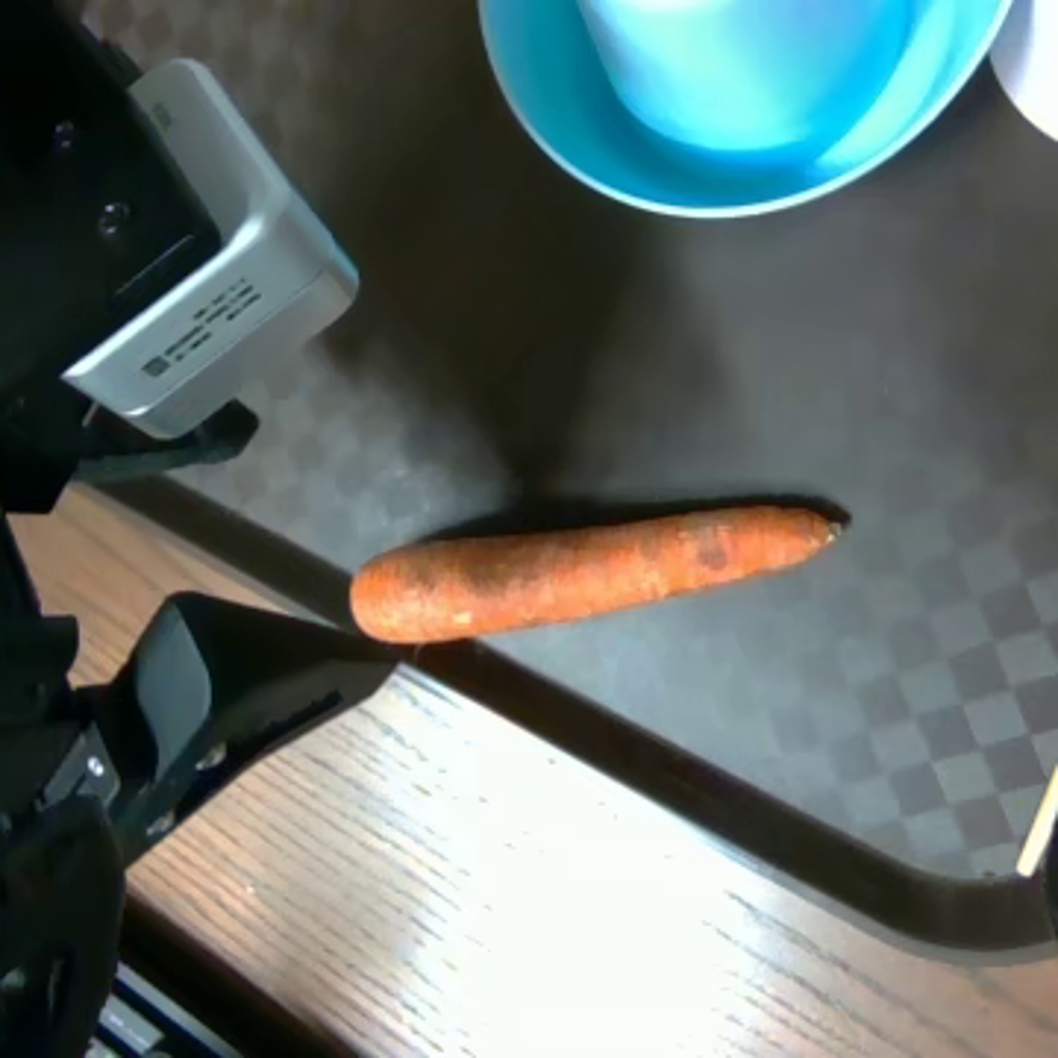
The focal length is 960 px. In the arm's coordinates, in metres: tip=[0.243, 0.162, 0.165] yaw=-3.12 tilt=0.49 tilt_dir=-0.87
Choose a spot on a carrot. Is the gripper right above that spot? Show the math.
Carrot: at (448, 589)
Spot straight below the gripper: (768, 625)
Gap right in the image ≈ -0.082 m
Gap up in the image ≈ 0.010 m
Image right, in the arm's axes = (cos(yaw), sin(yaw)) = (cos(-3.12), sin(-3.12)) = (-1.000, -0.022)
Image up, in the arm's axes = (-sin(yaw), cos(yaw)) = (0.022, -1.000)
Move = gap right * image right + gap up * image up = -0.082 * (-1.000, -0.022) + 0.010 * (0.022, -1.000) = (0.082, -0.008) m
Goal = tip + move = (0.243, 0.162) + (0.082, -0.008) = (0.325, 0.154) m
Length of the move = sqrt(0.082^2 + (-0.008)^2) = 0.082 m
Lined up (within 0.02 m)? 0.082 >= 0.02, so no
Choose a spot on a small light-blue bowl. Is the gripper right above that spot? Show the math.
Small light-blue bowl: at (580, 121)
Spot straight below the gripper: (768, 625)
Gap right in the image ≈ -0.042 m
Gap up in the image ≈ 0.126 m
Image right, in the arm's axes = (cos(yaw), sin(yaw)) = (cos(-3.12), sin(-3.12)) = (-1.000, -0.022)
Image up, in the arm's axes = (-sin(yaw), cos(yaw)) = (0.022, -1.000)
Move = gap right * image right + gap up * image up = -0.042 * (-1.000, -0.022) + 0.126 * (0.022, -1.000) = (0.045, -0.125) m
Goal = tip + move = (0.243, 0.162) + (0.045, -0.125) = (0.288, 0.037) m
Length of the move = sqrt(0.045^2 + (-0.125)^2) = 0.133 m
Lined up (within 0.02 m)? 0.133 >= 0.02, so no
